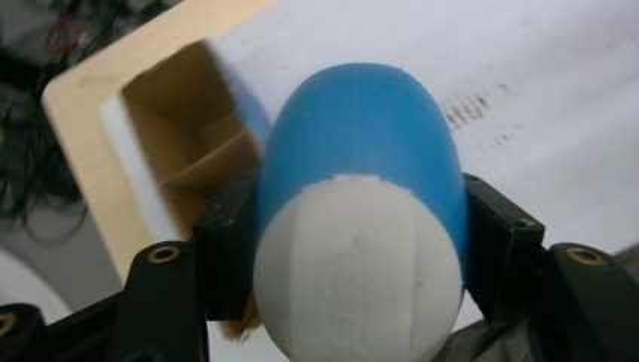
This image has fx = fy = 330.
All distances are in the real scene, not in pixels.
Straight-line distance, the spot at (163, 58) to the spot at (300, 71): 214 mm.
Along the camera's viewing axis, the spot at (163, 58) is 488 mm out.
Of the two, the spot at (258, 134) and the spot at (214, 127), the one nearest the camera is the spot at (258, 134).
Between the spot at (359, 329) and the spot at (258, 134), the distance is 257 mm.
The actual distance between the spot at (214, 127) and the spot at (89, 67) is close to 243 mm.
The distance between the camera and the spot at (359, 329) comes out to 56 mm.
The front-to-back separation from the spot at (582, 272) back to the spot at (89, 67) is 446 mm.
